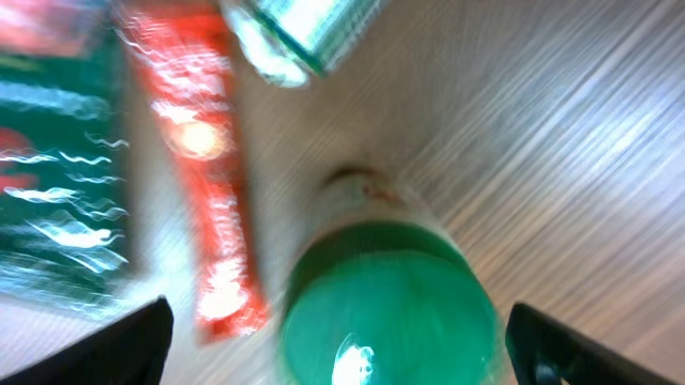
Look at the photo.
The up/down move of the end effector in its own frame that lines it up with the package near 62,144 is two centimetres up.
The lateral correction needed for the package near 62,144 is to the left.
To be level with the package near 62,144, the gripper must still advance nine centimetres.
